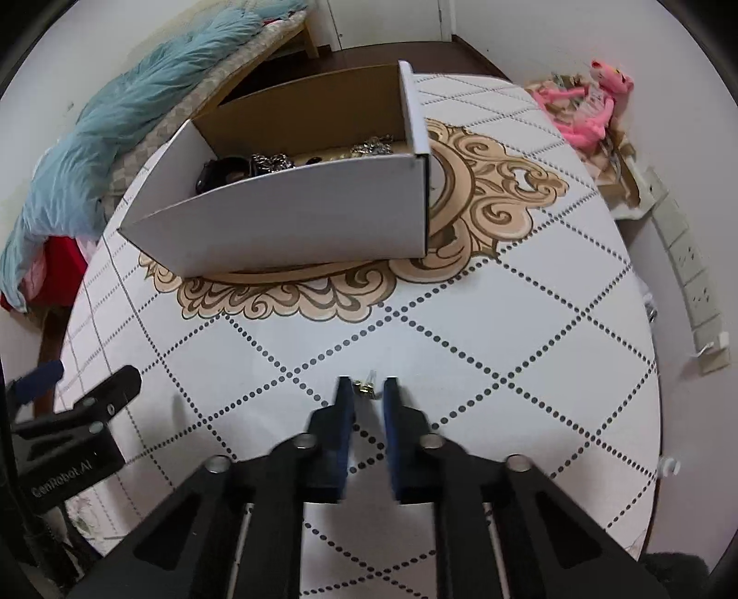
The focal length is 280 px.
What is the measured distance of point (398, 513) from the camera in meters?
0.105

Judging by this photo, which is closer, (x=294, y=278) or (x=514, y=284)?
(x=514, y=284)

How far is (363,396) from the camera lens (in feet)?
0.423

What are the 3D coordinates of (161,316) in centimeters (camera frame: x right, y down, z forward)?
(-15.2, 0.2, 17.1)

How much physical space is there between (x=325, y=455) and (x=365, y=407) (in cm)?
5.1

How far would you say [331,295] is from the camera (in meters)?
0.152

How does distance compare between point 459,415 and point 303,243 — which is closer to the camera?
point 459,415

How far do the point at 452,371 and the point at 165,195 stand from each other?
214mm

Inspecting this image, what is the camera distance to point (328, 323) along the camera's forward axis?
0.479 ft

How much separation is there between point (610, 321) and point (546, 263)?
0.173 feet

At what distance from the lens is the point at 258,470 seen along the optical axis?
0.070 meters

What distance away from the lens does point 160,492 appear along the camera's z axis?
0.121m

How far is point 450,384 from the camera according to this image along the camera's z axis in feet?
0.408

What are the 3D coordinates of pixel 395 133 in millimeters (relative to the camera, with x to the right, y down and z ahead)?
(22, -137, 186)

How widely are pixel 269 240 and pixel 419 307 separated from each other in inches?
3.30

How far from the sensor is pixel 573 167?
0.161 m

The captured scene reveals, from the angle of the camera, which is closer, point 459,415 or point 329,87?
point 459,415
